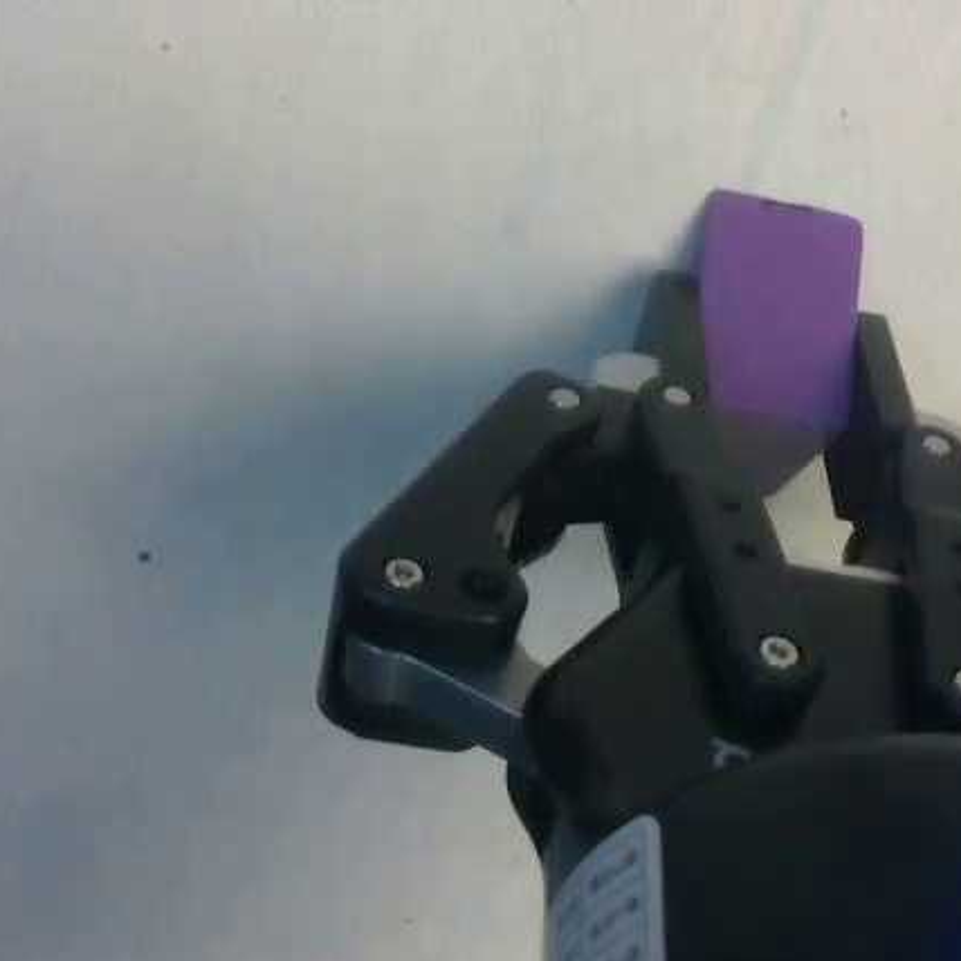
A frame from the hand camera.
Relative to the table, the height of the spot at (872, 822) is 6.2 inches.
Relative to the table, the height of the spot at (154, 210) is 0.0 inches.
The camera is 9.4 inches above the table.
